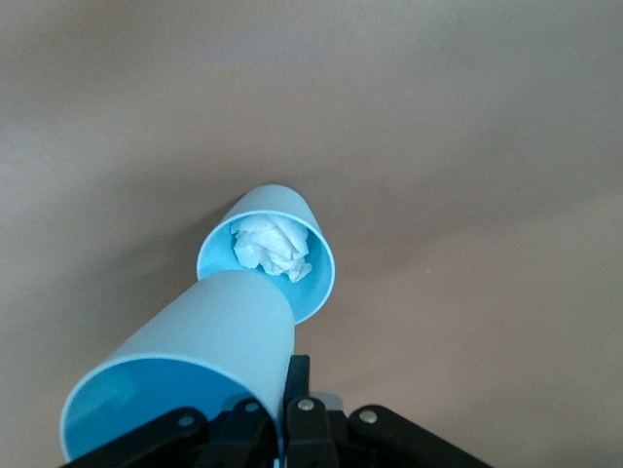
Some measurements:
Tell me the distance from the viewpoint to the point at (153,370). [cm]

16.7 cm

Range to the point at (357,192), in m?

0.271 m

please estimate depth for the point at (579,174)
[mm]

272 mm

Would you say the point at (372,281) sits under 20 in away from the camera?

Yep

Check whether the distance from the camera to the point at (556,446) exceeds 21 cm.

Yep

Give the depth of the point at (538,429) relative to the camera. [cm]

38.8 cm

